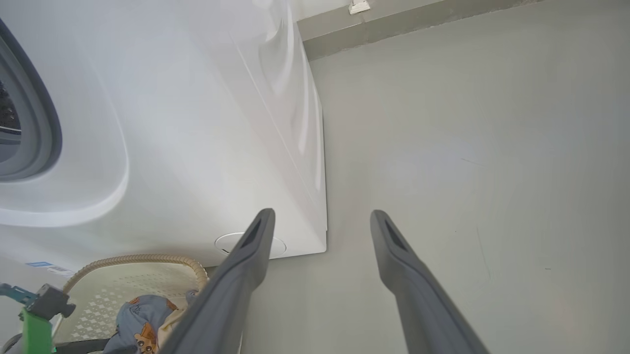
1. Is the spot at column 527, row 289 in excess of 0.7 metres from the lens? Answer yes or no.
no
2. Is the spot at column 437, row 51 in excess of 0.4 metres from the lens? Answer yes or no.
yes
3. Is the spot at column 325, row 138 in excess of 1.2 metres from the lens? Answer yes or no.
no
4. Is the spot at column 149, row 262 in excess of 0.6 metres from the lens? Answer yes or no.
no
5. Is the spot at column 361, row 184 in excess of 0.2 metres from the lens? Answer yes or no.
yes
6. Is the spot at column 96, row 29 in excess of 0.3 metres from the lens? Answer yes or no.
no
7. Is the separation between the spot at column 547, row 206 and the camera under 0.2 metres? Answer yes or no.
no
